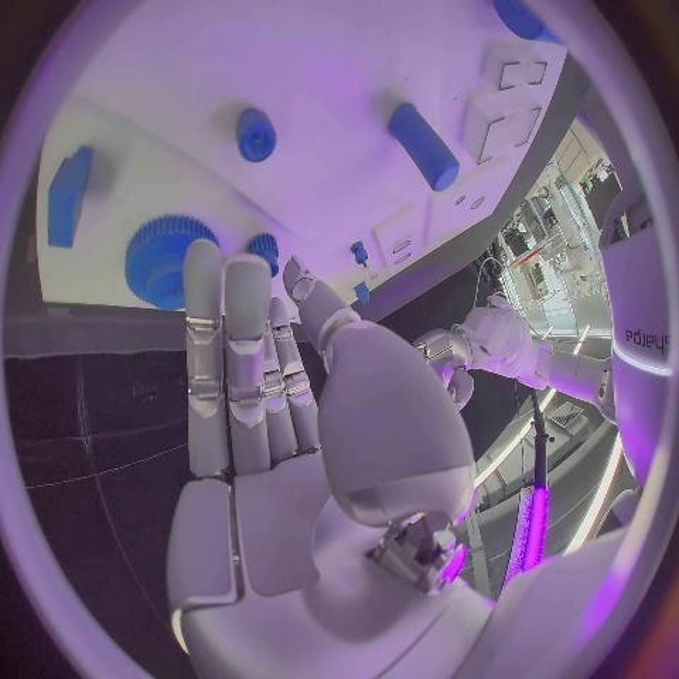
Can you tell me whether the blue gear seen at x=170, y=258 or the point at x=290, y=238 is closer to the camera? Going with the blue gear seen at x=170, y=258.
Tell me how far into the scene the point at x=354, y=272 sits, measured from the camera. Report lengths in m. Estimated at 0.25 meters.
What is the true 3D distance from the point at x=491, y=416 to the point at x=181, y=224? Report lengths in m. About 1.64 meters, straight-line.
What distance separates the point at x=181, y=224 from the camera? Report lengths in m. 0.08 meters from the camera.
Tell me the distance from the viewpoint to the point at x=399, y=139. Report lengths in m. The camera is 0.07 meters from the point at x=399, y=139.
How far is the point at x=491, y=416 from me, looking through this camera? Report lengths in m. Estimated at 1.05 meters.
